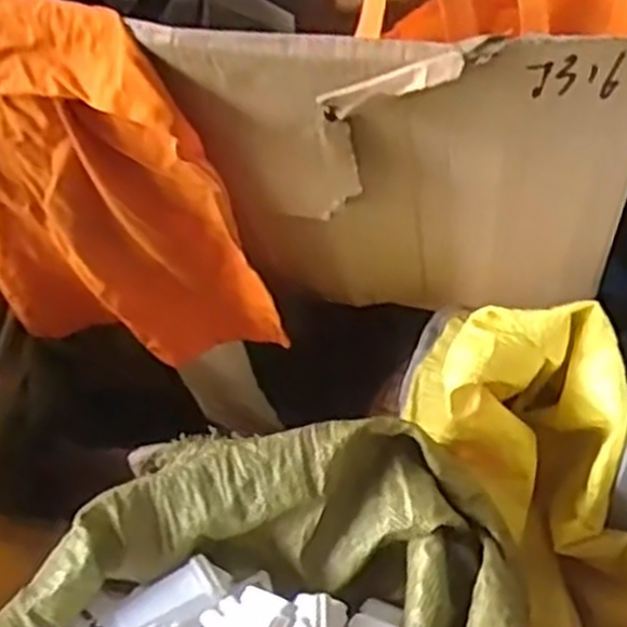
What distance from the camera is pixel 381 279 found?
3.029 feet

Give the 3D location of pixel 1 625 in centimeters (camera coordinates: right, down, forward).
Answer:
(-23.0, 23.4, 63.5)

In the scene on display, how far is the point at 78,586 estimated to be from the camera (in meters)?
0.638

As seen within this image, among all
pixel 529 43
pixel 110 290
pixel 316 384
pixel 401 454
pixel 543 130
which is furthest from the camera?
pixel 316 384

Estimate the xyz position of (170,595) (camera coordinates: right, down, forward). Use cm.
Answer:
(-11.0, 21.9, 64.8)

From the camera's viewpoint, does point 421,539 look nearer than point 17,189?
Yes

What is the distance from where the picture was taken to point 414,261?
2.887ft

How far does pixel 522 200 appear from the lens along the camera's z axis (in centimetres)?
71.4

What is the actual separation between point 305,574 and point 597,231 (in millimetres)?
388

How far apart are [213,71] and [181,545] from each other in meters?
0.348

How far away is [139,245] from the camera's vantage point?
797mm

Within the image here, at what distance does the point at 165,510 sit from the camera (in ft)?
2.189

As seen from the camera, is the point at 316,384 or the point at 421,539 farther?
the point at 316,384

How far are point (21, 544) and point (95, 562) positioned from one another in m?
0.325

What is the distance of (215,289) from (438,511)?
0.330 meters

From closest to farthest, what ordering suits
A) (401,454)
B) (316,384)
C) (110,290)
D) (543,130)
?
1. (543,130)
2. (401,454)
3. (110,290)
4. (316,384)

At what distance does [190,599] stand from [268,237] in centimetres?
37.2

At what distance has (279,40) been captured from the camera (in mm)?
598

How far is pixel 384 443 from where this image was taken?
70.6 centimetres

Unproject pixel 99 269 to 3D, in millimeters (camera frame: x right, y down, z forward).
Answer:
(-191, -34, 822)

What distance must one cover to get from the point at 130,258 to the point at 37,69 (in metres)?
0.194

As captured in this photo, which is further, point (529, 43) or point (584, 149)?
point (584, 149)

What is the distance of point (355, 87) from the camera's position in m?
0.599
